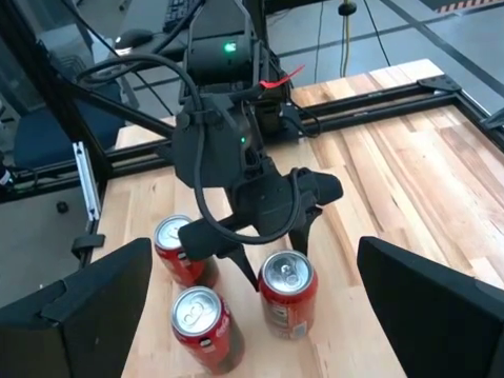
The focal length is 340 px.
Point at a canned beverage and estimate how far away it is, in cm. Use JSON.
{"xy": [286, 278], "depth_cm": 32.2}
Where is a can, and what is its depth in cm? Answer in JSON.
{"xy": [206, 332], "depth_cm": 34.2}
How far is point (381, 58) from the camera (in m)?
2.469
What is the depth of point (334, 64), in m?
2.451
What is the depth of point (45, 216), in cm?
197.2
